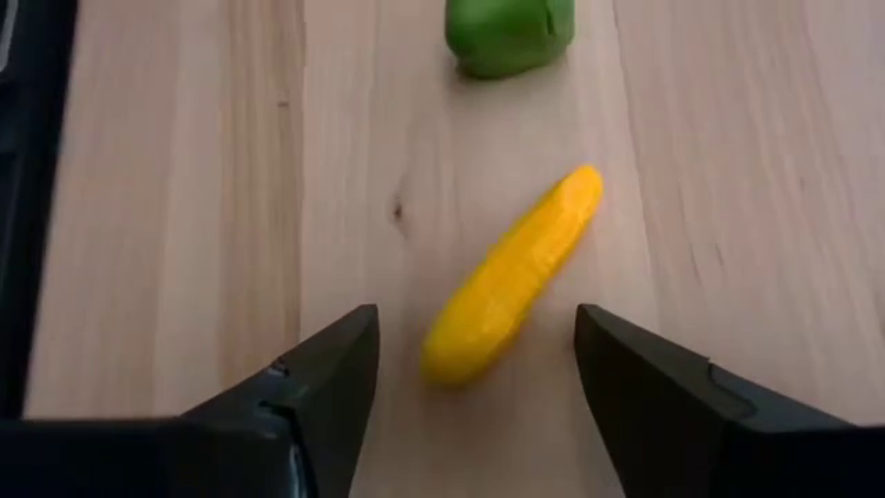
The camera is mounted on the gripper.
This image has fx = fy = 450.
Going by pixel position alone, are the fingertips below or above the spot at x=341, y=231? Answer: The fingertips appear below the spot at x=341, y=231 in the camera image.
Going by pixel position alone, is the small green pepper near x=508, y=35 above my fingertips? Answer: Yes.
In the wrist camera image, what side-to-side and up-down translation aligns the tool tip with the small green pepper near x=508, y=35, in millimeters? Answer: Shift 7 millimetres right and 67 millimetres up.
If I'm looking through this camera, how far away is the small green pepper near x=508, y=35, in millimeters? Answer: The small green pepper near x=508, y=35 sits about 119 millimetres away.
